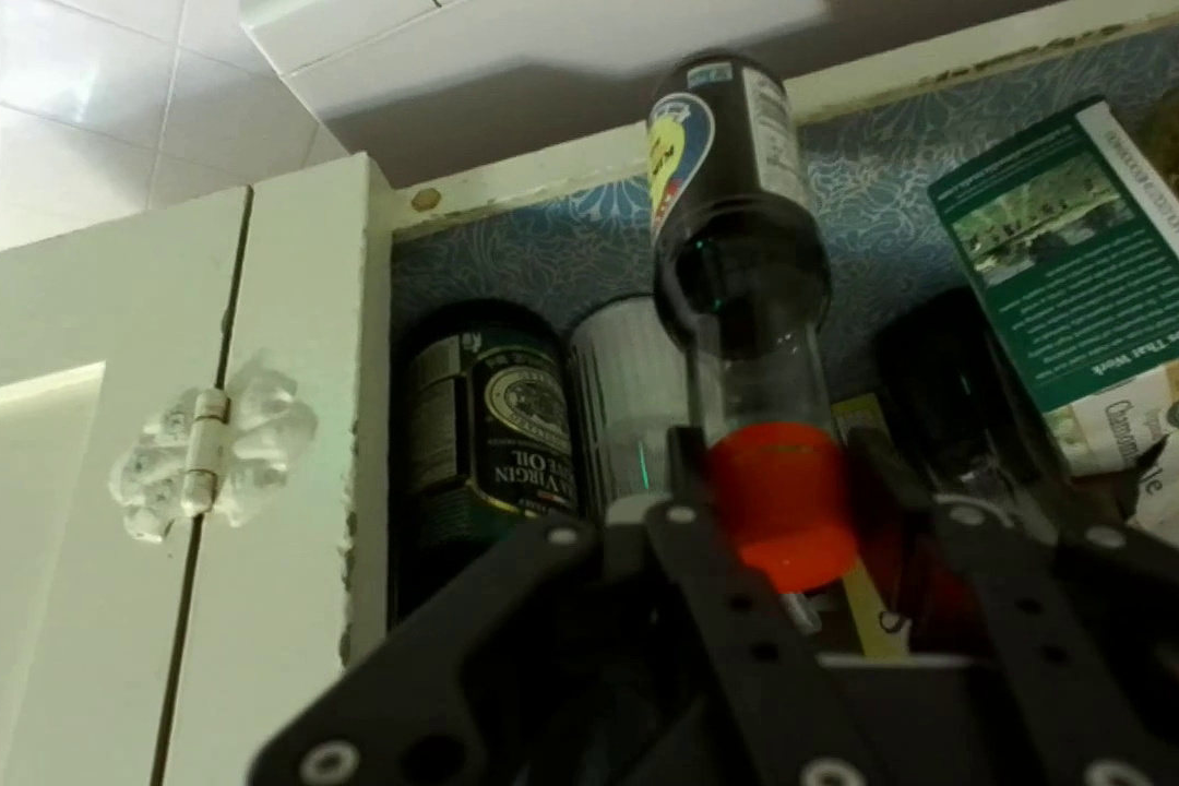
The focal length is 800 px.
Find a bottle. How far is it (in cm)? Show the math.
Location: (735, 236)
Edge pixels: (668, 331), (822, 316)
Span in the image = √((822 − 668)² + (331 − 316)²) = 155 px
True span ≈ 3.7 cm
Depth = focal length × true span ÷ span in the image = 800 × 3.7 ÷ 155 = 19.1 cm
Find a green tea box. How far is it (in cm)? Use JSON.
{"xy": [1132, 323], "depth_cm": 25.9}
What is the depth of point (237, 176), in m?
0.717
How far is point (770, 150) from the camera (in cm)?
20.6
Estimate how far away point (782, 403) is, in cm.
16.8
